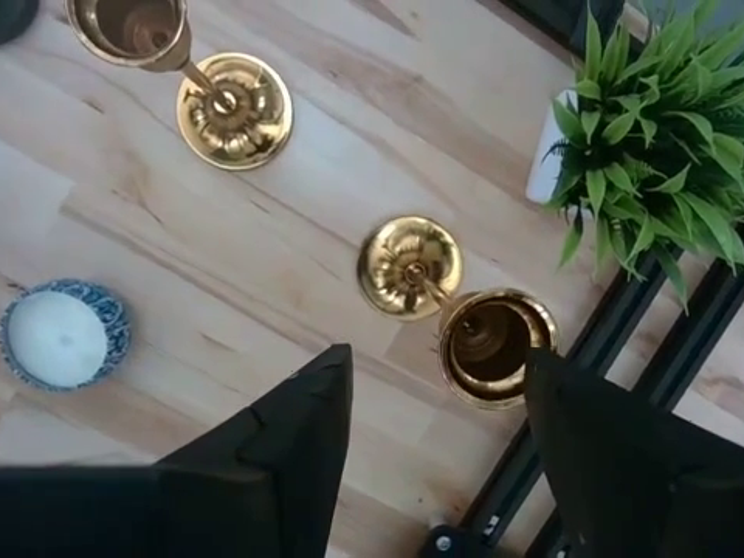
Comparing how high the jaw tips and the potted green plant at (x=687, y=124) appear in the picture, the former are lower.
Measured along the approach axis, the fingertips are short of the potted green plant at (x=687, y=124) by 9.5cm.
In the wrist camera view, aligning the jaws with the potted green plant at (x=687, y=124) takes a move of 9.7cm to the right and 4.5cm up.
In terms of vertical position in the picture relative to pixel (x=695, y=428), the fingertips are further up.
